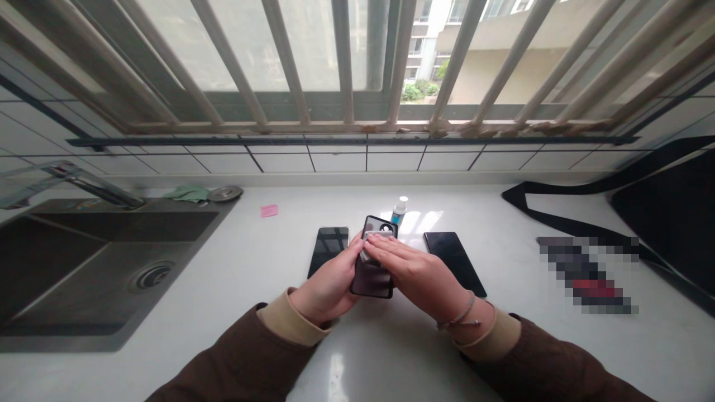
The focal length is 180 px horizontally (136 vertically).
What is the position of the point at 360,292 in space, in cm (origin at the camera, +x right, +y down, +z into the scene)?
(-0.4, 17.4, 25.7)

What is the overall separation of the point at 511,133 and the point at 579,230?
0.342 metres

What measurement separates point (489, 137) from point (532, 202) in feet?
0.803

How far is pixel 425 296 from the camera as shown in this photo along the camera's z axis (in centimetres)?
22.3

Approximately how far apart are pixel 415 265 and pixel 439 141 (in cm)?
38.8

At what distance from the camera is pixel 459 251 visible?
36.7 centimetres

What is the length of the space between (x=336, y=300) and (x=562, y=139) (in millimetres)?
671

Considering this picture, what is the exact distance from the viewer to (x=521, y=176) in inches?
20.74

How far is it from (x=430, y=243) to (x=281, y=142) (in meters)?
0.467

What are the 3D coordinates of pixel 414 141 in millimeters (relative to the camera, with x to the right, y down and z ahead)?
(126, -196, 436)

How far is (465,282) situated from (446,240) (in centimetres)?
10.6

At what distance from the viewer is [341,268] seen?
0.236 meters

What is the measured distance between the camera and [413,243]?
15.83 inches

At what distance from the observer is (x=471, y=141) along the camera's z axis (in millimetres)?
444

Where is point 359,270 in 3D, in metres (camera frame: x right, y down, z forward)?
(-0.005, 0.140, 0.275)

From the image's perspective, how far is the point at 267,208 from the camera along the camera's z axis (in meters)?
0.471

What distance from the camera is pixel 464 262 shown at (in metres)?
0.349

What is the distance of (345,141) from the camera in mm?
436
